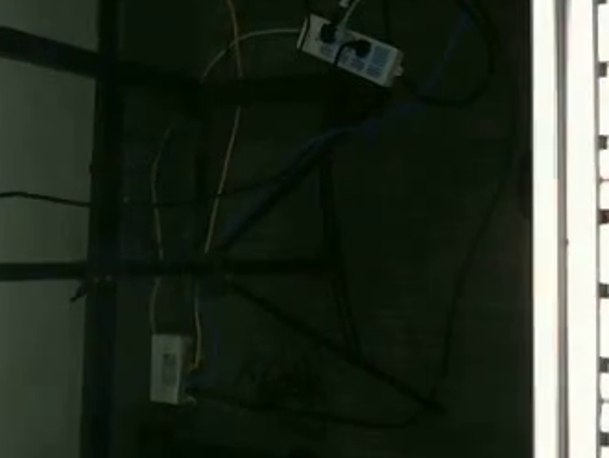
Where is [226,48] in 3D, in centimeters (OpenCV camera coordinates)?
(-15.8, -37.3, 156.7)

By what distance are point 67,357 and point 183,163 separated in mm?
496

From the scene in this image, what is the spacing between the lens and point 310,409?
4.598 feet

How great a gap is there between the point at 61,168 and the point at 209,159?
31.8 cm

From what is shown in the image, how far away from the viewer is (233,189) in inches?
60.48

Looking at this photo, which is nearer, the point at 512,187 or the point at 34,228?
the point at 512,187

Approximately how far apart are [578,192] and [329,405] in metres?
1.08

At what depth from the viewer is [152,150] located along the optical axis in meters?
1.68

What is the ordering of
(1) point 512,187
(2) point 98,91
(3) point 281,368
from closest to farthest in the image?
(1) point 512,187 < (3) point 281,368 < (2) point 98,91

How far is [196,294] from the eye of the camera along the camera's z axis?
158.2 centimetres

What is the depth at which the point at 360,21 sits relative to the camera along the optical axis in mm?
1369

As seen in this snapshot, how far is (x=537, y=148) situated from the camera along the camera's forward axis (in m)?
0.37

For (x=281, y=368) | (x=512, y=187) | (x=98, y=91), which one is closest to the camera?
(x=512, y=187)

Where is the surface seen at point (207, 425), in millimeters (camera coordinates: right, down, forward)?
(-198, 410, 1552)

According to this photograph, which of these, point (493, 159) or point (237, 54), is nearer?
point (493, 159)

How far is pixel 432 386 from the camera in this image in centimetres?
124.6

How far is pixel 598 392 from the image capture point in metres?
0.35

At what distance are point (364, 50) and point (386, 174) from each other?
0.774 feet

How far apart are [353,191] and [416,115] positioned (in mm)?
184

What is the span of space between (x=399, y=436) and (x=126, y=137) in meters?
0.92

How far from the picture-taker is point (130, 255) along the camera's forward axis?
5.591ft

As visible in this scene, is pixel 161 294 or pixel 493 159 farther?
pixel 161 294

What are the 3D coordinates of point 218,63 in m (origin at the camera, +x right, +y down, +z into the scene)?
(-0.174, -0.344, 1.579)
